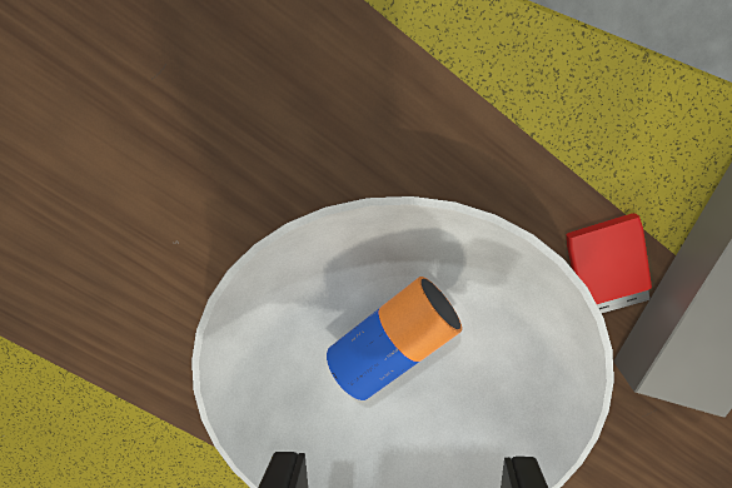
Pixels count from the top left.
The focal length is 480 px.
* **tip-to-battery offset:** Left 0.6 centimetres, then up 0.5 centimetres, then forward 7.8 centimetres
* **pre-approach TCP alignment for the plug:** Right 10.0 centimetres, then up 3.3 centimetres
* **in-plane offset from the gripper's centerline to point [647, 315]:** Right 12.4 centimetres, then up 0.3 centimetres
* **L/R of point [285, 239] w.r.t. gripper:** Left
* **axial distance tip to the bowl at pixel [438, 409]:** 10.9 centimetres
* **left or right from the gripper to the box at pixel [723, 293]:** Right
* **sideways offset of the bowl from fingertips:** Right 1.9 centimetres
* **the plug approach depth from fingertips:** 10.7 centimetres
